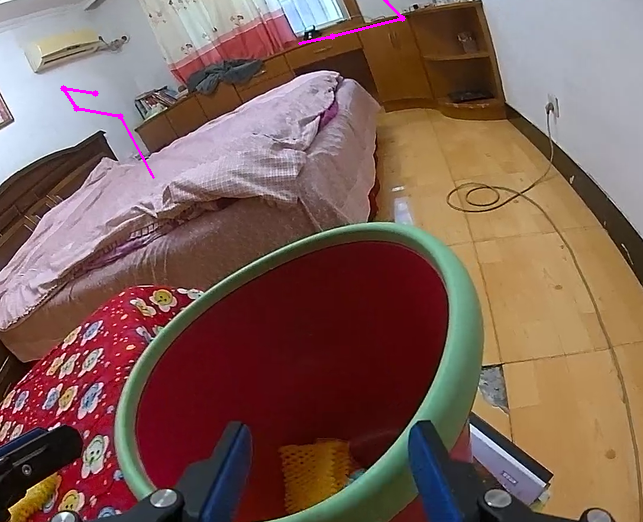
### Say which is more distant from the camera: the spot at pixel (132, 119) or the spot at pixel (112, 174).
the spot at pixel (132, 119)

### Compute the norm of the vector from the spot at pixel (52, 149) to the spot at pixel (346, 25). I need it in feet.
8.6 ft

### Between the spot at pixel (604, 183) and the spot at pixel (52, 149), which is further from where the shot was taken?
the spot at pixel (52, 149)

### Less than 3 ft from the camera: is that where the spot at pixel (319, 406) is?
yes

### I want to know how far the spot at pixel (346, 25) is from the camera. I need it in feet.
8.9 ft

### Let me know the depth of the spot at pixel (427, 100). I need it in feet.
8.4 ft

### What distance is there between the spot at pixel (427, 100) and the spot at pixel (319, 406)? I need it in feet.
9.1 ft

